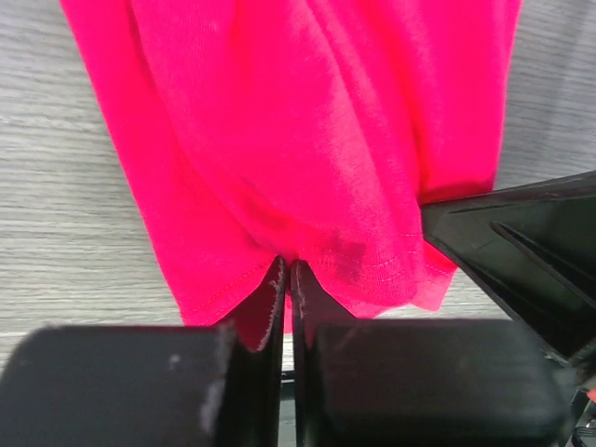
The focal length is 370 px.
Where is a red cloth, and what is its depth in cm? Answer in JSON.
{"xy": [291, 128], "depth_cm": 12.0}
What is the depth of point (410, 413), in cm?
3.0
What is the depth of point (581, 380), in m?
0.12
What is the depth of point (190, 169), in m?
0.14
